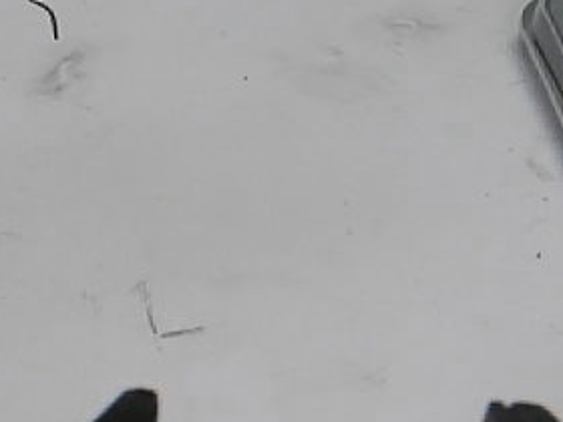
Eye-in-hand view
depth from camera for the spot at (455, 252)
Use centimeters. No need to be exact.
42 cm.

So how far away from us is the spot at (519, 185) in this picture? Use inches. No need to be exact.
17 in.

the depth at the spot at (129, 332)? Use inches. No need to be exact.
16 in.

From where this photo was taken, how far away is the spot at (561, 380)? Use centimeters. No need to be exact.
38 cm.

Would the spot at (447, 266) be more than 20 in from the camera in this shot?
No.

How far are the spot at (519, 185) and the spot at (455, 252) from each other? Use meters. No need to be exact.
0.05 m.

